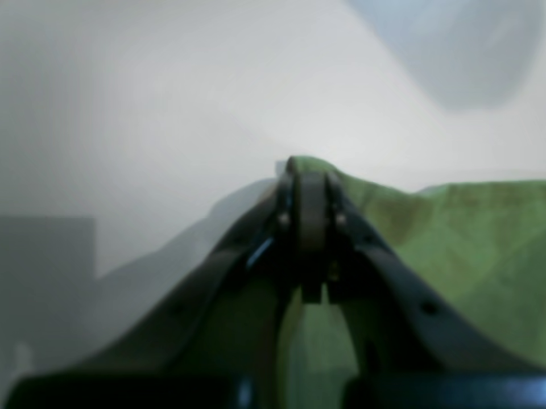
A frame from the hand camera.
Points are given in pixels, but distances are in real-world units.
Measured point to point, pixel [251, 277] and pixel [229, 179] are 4.5 cm apart.
Between pixel [206, 321] and pixel [337, 90], the one that comes first in depth is pixel [206, 321].
The estimated depth of pixel [192, 180] from the camera is 11.2 cm.
